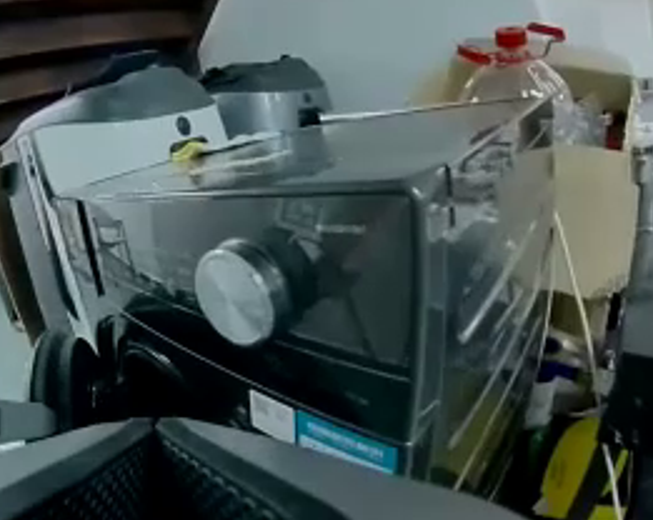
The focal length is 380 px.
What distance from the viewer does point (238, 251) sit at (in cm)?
21.0

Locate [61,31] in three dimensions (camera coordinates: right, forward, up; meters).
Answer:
(-1.045, 1.182, 1.019)

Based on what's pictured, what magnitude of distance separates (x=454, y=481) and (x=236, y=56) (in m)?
1.92

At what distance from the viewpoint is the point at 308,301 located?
20.9 cm

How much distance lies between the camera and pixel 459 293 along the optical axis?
21.1cm

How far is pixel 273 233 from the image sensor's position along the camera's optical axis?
20.7cm

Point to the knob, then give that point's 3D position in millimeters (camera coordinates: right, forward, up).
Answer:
(256,283), at (-36, 203, -13)

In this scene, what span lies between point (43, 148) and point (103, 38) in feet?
3.42

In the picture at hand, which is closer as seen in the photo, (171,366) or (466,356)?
(466,356)

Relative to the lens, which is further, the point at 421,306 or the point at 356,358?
the point at 356,358

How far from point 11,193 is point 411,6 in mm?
1516

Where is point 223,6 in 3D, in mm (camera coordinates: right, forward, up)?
(-410, 1629, 1262)

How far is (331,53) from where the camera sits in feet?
4.88

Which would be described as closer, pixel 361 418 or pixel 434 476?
pixel 361 418

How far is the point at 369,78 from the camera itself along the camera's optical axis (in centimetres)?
147.0

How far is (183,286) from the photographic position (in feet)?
0.90

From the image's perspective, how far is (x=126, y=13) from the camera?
4.631 ft

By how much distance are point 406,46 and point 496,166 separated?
1340 millimetres
